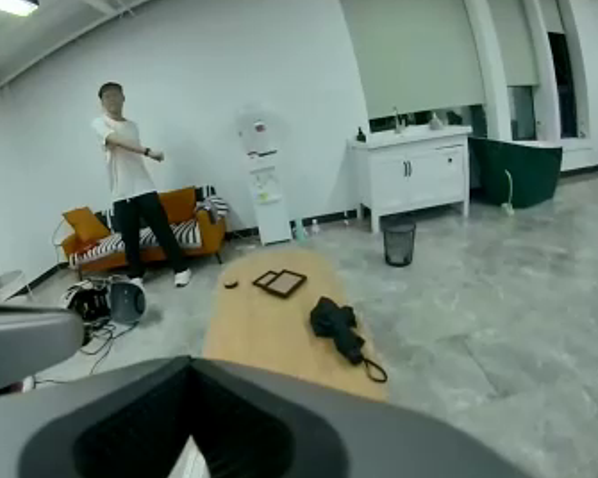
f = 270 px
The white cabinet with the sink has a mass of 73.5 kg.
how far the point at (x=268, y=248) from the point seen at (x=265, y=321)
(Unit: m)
1.62
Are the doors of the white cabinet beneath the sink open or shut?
The doors of the white cabinet are shut.
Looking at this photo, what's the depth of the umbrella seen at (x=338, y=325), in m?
0.76
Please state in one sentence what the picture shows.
The picture shows a room, viewed from a robot or gripper camera, in which a person stands near an orange sofa beyond a wooden table with a few dark items on it.
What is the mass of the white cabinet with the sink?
73.5 kg
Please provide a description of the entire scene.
The photo shows a bright indoor room with white walls and a grey floor, with a wooden table in the foreground holding several dark objects. A person in a white top and dark trousers stands before an orange sofa on the left, and a white water dispenser stands against the wall. On the right are a white cabinet with a sink, a dark waste bin and a dark green tub.
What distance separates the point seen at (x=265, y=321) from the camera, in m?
0.88
